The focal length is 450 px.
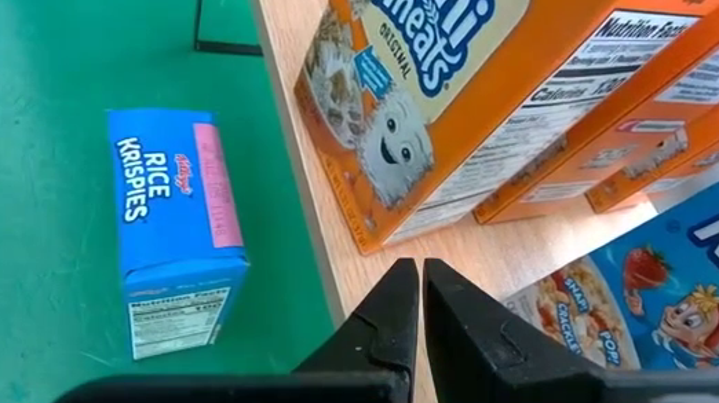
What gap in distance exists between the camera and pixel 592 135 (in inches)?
5.25

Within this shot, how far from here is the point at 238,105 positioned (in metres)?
0.353

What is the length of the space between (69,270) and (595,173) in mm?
269

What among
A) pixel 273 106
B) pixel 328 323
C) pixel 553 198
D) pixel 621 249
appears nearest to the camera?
pixel 621 249

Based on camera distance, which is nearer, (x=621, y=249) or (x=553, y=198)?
(x=621, y=249)

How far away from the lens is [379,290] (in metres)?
0.085

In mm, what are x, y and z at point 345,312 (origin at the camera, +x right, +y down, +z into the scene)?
(-4, 35, 142)

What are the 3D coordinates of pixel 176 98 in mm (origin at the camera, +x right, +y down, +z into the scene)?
(-133, -75, 334)

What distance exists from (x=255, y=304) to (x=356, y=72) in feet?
0.619

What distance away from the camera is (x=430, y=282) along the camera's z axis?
89 millimetres

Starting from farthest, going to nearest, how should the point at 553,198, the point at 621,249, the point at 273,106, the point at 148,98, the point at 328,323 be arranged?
the point at 273,106 → the point at 148,98 → the point at 328,323 → the point at 553,198 → the point at 621,249

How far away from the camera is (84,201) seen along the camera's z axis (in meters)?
0.275

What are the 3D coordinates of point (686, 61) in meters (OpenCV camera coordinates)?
(0.083, -0.036, 0.109)

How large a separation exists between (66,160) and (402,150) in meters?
0.248

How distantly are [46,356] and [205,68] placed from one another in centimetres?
22.6

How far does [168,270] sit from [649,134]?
0.551 ft

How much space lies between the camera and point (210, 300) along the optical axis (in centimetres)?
18.6

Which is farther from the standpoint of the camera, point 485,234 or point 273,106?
point 273,106

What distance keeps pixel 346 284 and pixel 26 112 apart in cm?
26.0

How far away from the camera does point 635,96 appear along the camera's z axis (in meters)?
0.121

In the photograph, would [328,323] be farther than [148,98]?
No

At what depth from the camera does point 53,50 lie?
0.316 meters

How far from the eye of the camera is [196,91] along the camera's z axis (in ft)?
1.129
